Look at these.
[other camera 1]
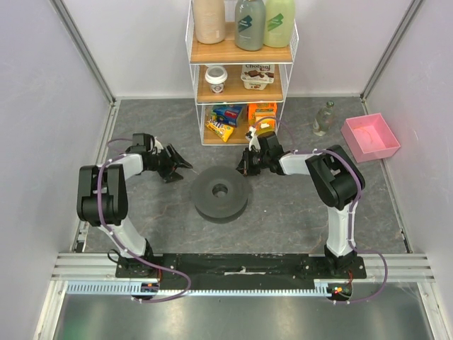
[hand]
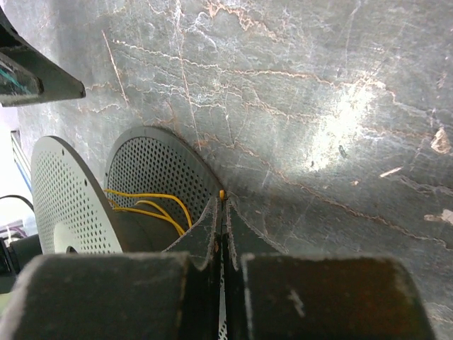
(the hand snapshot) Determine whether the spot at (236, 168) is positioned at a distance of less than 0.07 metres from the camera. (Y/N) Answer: N
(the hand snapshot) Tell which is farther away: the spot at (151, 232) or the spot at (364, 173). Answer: the spot at (151, 232)
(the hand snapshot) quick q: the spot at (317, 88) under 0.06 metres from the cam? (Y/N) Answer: N
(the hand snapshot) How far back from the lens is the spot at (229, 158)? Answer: 0.153 metres
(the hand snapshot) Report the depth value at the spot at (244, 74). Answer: 0.134 metres
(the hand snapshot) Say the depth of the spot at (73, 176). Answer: 0.144 metres
